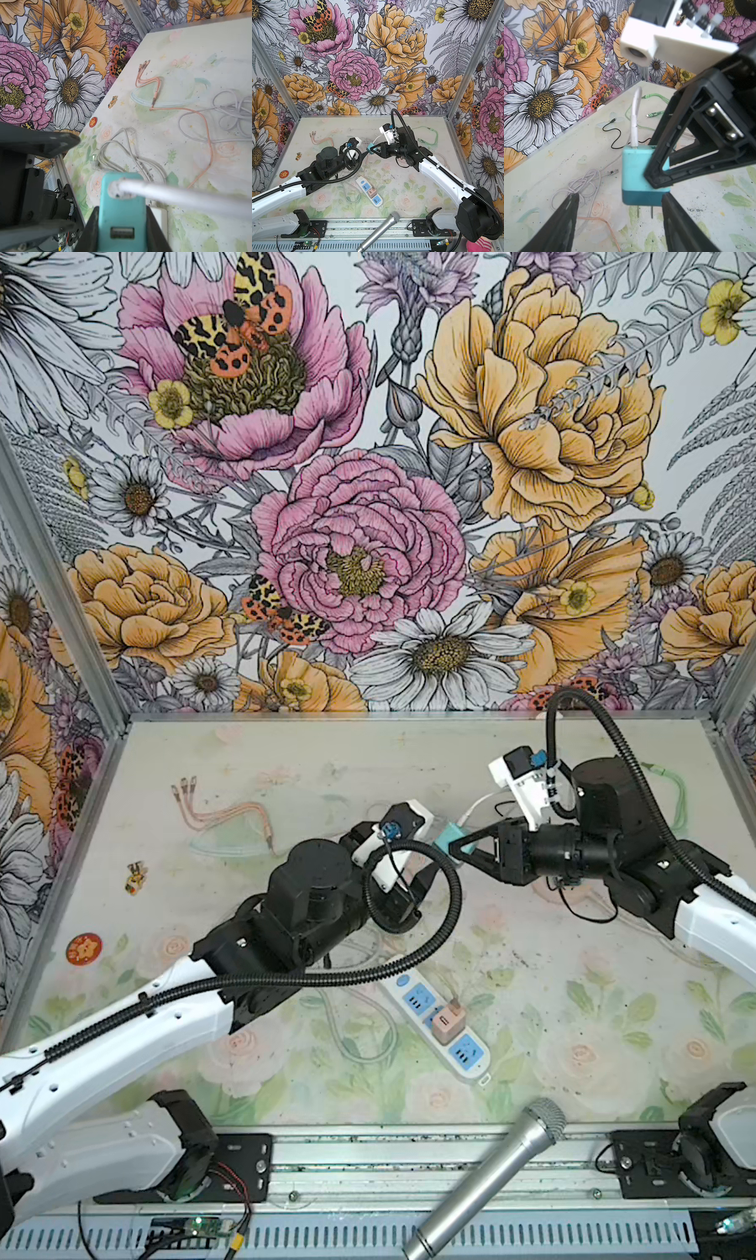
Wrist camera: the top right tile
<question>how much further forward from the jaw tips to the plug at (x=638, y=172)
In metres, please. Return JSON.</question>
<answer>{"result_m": 0.027}</answer>
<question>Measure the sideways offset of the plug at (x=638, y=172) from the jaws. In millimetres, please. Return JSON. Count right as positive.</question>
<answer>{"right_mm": 16}</answer>
